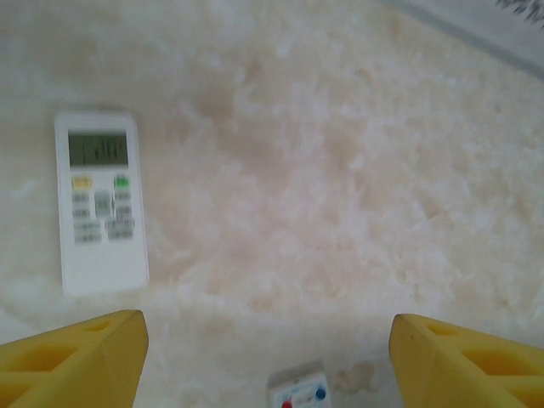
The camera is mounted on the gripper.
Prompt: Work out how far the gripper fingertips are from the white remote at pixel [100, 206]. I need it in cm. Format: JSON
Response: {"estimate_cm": 18.4}

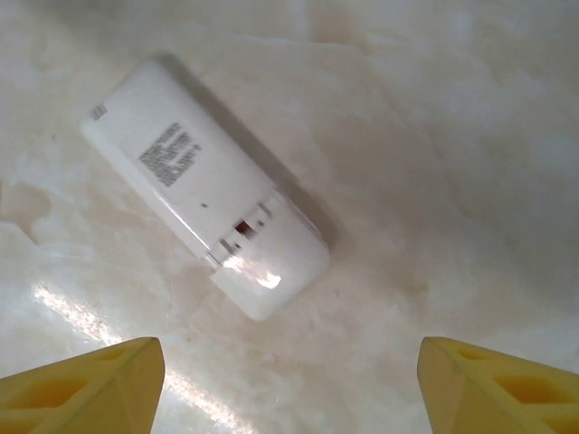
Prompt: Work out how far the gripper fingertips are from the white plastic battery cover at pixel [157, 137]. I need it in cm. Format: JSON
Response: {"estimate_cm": 12.7}

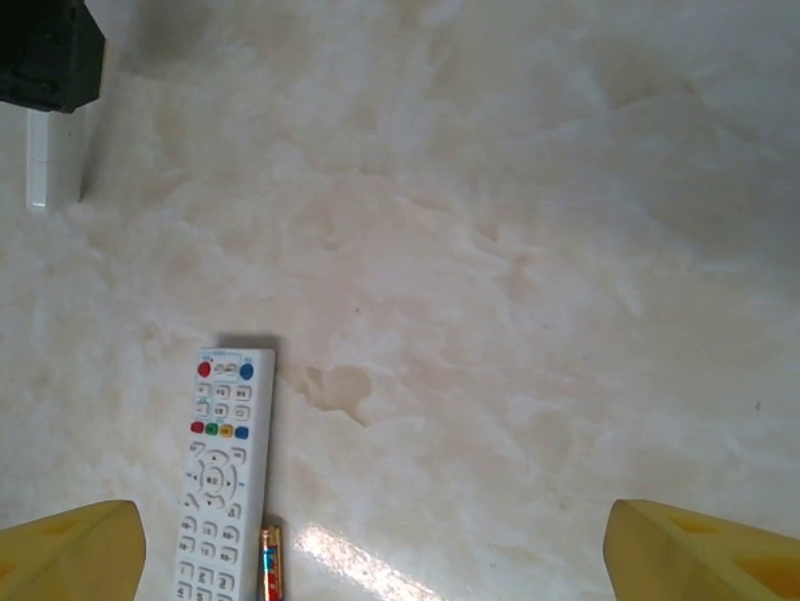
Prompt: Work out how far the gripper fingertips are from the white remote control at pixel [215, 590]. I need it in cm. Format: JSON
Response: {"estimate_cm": 22.6}

